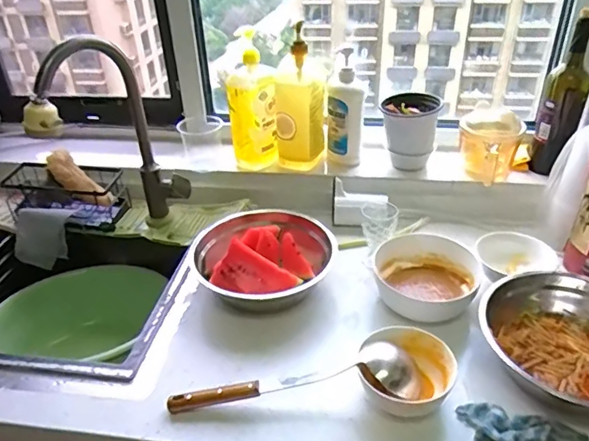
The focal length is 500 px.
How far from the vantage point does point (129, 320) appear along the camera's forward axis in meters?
1.122

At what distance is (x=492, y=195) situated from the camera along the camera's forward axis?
1020 mm

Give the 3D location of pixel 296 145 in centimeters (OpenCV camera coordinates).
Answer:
(0.5, -15.7, 105.8)

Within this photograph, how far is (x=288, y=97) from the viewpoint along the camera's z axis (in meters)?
1.009

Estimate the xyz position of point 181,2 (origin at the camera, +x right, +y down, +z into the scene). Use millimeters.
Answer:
(-241, -466, 1073)

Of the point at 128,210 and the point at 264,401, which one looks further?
the point at 128,210

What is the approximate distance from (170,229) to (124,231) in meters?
0.100

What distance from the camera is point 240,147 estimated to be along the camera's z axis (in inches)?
44.19

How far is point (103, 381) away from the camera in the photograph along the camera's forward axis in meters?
0.741

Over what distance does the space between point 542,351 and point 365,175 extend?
1.680 feet

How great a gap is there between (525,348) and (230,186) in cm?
65.4

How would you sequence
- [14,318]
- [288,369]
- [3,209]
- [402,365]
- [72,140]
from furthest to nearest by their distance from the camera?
[72,140]
[3,209]
[14,318]
[288,369]
[402,365]

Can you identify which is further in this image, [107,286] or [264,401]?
[107,286]

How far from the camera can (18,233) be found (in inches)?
40.38

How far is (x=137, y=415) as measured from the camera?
2.252 feet

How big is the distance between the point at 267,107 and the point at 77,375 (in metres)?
0.611

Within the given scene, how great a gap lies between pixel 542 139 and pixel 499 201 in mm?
151

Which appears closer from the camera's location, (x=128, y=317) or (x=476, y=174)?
(x=476, y=174)

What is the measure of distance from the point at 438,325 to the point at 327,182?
0.374 metres

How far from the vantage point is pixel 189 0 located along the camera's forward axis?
1082mm

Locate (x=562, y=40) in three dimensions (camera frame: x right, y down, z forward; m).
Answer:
(0.539, -0.363, 1.011)

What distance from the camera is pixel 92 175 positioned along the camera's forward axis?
3.553 ft

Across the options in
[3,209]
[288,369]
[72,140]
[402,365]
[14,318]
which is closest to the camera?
[402,365]
